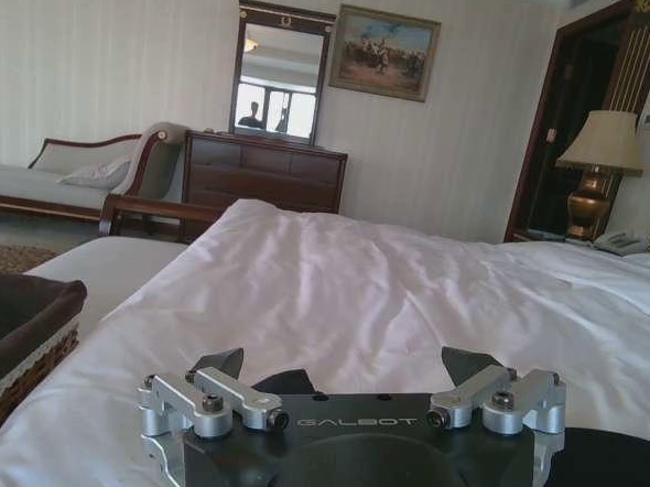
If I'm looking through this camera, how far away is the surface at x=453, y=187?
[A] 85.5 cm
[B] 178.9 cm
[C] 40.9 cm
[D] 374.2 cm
[D]
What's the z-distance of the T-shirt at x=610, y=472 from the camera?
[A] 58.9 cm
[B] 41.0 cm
[B]
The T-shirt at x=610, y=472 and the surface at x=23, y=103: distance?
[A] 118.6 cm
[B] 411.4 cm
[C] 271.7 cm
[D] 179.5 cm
[B]
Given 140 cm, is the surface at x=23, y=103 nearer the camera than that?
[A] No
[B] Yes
[A]
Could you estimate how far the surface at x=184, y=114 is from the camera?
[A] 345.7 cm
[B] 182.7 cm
[A]
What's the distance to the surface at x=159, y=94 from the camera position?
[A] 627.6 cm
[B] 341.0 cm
[B]
